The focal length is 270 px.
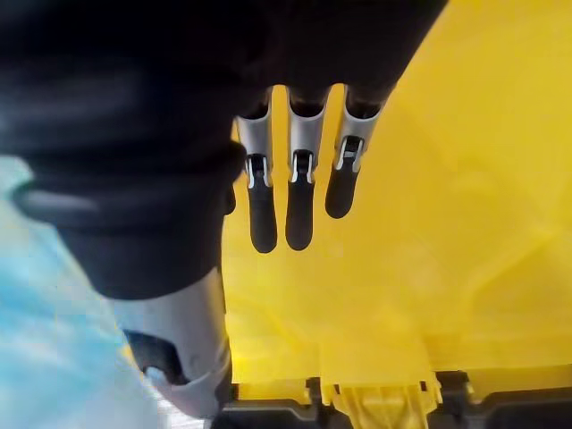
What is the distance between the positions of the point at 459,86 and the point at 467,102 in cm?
1.0

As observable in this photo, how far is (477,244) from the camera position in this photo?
7.56 inches

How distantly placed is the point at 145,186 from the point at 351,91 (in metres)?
0.069

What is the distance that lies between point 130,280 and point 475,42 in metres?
0.174

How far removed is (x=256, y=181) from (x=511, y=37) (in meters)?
0.139

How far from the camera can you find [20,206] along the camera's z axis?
1.84 inches

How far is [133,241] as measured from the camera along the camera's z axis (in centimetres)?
5.1

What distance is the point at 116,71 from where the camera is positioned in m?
0.038

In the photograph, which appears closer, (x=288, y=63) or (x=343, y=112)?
(x=288, y=63)

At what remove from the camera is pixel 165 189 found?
47 mm

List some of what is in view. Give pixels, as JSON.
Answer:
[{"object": "yellow underside", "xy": [465, 224]}]

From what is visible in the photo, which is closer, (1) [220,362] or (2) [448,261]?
(1) [220,362]

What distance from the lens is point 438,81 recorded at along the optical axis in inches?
5.42

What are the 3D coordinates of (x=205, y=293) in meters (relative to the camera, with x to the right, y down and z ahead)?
(-0.017, 0.017, 0.064)

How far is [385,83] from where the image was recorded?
7.6cm

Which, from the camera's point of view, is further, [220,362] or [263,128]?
[263,128]

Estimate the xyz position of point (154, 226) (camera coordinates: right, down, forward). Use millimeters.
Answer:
(-23, 1, 51)

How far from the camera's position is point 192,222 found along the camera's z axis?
0.054m
